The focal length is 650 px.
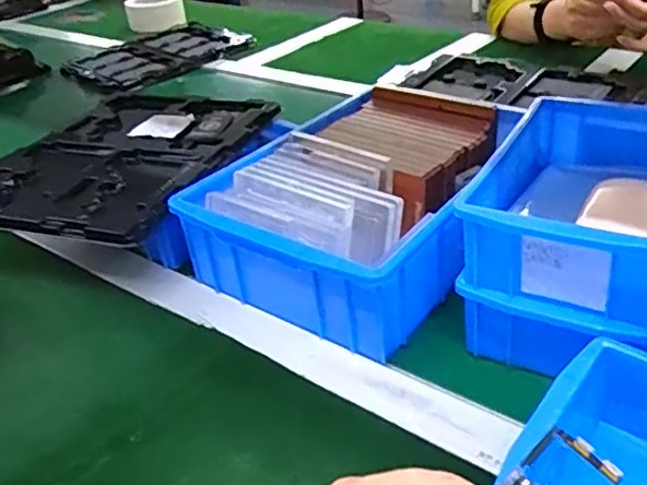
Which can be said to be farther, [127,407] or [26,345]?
[26,345]

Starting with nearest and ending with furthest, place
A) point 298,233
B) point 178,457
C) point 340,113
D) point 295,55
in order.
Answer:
1. point 178,457
2. point 298,233
3. point 340,113
4. point 295,55

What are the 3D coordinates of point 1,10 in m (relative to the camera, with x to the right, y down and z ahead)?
(-0.815, -0.591, 1.677)

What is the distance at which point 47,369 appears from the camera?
1.646ft

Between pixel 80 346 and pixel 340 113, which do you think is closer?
pixel 80 346

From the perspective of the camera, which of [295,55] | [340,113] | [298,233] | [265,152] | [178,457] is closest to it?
[178,457]

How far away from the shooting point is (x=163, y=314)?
1.799 feet

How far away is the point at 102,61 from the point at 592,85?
89.1 centimetres

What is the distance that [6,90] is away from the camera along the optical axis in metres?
1.152

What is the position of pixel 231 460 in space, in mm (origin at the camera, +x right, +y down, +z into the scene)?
(-54, 129, 399)

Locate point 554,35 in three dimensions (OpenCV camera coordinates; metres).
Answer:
(0.353, -0.316, 0.965)

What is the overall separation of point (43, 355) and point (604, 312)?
406mm

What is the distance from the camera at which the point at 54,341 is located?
1.749ft

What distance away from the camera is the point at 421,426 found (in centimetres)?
41.0

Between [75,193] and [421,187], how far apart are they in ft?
0.996

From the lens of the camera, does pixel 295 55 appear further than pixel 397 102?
Yes

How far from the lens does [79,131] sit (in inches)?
28.35

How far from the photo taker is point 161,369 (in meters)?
0.478

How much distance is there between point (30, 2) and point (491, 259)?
1.644 metres

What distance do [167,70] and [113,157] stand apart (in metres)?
0.515

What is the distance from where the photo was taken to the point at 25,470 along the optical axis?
0.417 m

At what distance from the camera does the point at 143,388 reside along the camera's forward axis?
464 mm

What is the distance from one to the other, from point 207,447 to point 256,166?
249 mm
